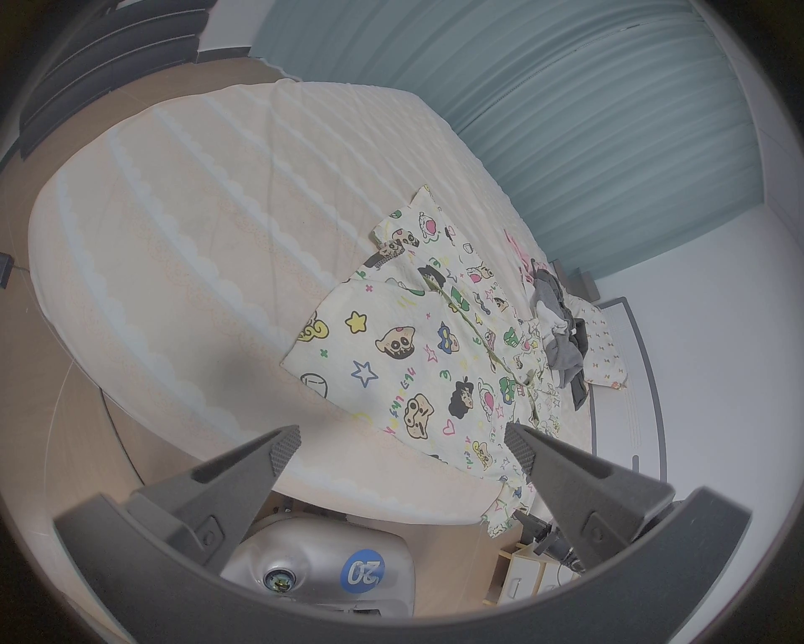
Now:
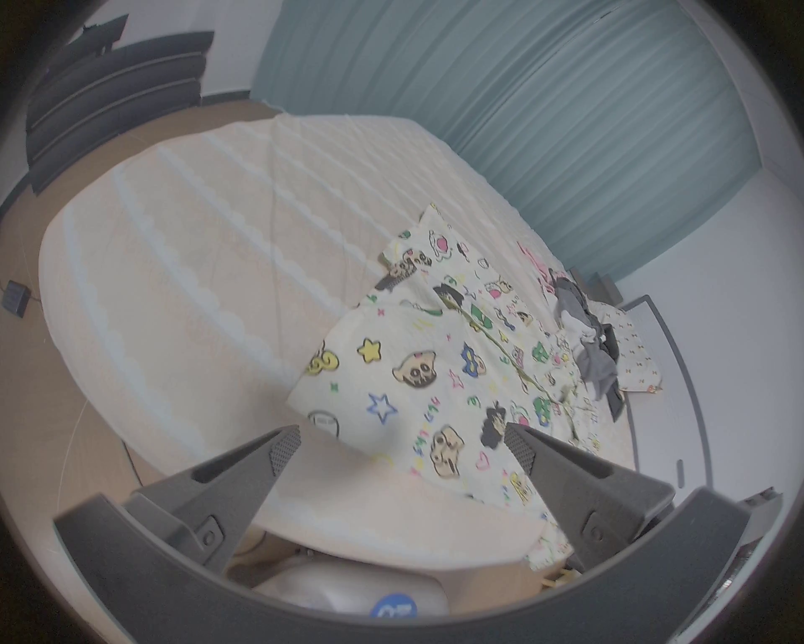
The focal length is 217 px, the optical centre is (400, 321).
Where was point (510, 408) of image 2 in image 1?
[477, 384]
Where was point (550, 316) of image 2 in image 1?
[525, 305]
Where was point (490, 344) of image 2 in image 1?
[466, 325]
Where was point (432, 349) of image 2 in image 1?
[412, 325]
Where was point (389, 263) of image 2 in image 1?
[379, 241]
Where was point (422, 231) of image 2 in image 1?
[413, 212]
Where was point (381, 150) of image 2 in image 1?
[380, 124]
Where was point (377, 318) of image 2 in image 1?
[365, 293]
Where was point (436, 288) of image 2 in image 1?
[421, 269]
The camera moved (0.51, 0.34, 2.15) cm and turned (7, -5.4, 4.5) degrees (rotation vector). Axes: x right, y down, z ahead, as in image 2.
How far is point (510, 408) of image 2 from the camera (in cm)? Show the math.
Same point in image 1: (477, 384)
Lens distortion: too large to triangulate
Depth ≈ 25.9 cm
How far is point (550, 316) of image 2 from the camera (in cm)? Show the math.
Same point in image 1: (525, 305)
Lens distortion: too large to triangulate
Depth ≈ 52.6 cm
